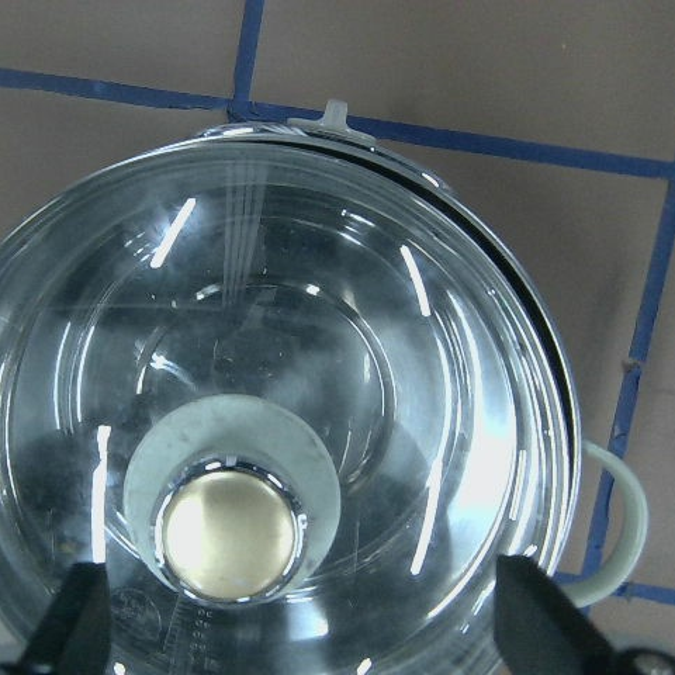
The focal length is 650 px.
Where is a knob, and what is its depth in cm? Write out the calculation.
Position in the image: (231, 528)
Edge pixels: (171, 498), (287, 572)
Span in pixels = √((287 - 171)² + (572 - 498)²) = 138 px
True span ≈ 3.9 cm
Distance from the camera = focal length · true span / span in pixels = 650 · 3.9 / 138 = 18.4 cm
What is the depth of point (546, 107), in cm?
34.9
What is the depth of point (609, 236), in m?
0.36
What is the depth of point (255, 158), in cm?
22.9
